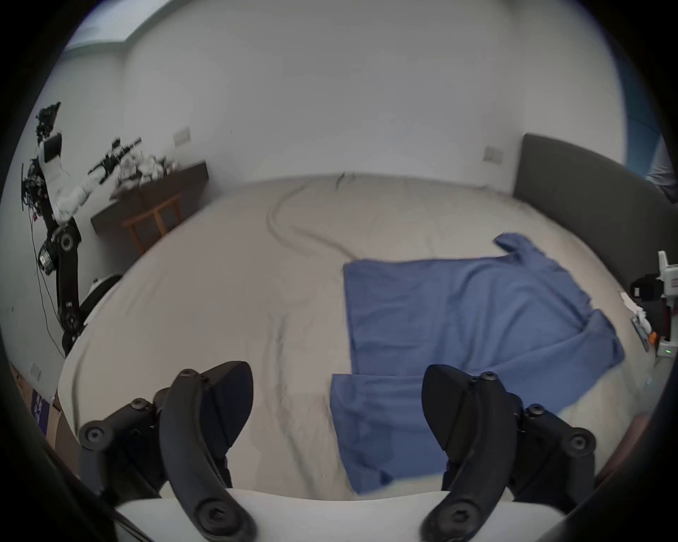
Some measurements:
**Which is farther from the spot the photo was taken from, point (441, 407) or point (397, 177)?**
Point (397, 177).

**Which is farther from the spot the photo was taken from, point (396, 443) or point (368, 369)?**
Point (368, 369).

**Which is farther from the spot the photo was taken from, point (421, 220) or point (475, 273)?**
Point (421, 220).

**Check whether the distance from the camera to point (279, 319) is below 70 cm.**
Yes.

